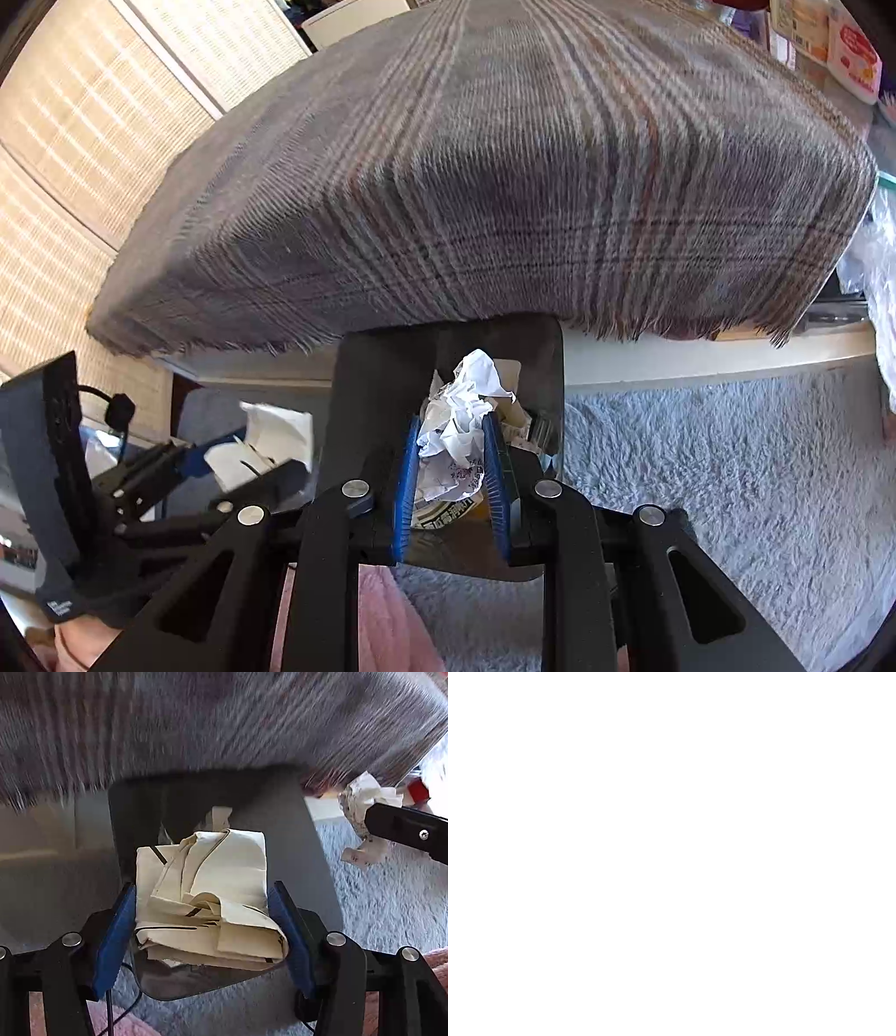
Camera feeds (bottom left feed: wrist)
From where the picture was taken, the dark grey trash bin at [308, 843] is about 25.5 cm away.
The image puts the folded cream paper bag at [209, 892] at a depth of 9.8 cm.
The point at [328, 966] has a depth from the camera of 6.9 cm.
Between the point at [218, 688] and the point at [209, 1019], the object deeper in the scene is the point at [209, 1019].
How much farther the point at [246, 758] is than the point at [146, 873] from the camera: 9.9 cm.
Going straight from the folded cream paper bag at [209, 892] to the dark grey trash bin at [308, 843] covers 18.1 cm.
